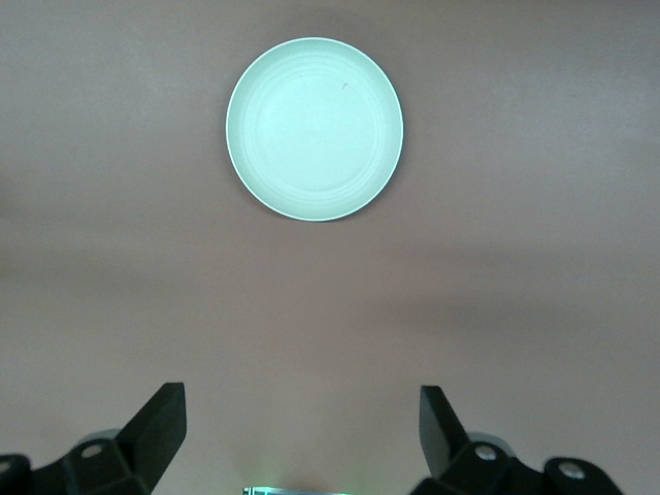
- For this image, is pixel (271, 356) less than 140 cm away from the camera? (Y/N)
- Y
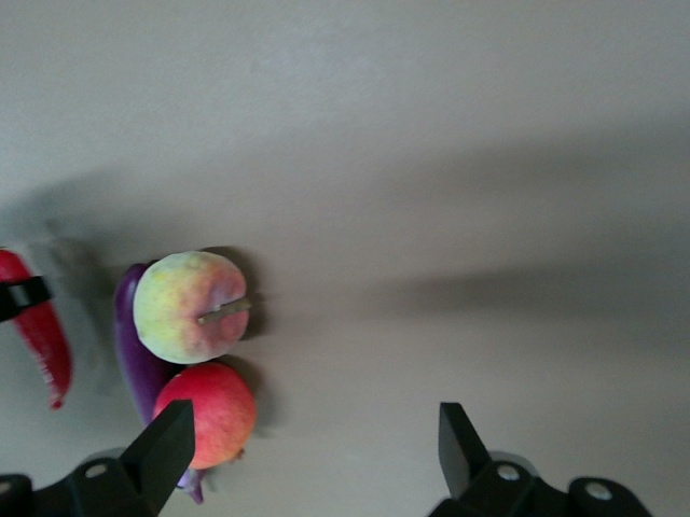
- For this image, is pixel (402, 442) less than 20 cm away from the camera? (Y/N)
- N
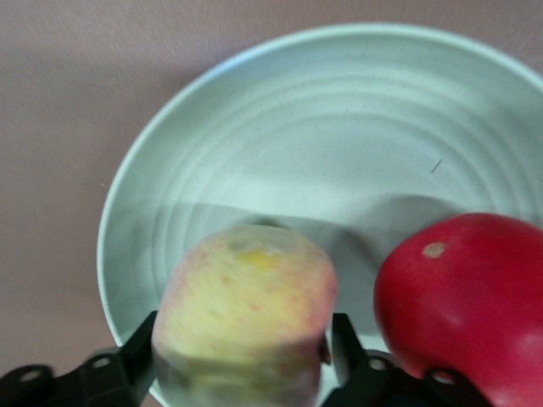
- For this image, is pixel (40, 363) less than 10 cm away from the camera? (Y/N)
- N
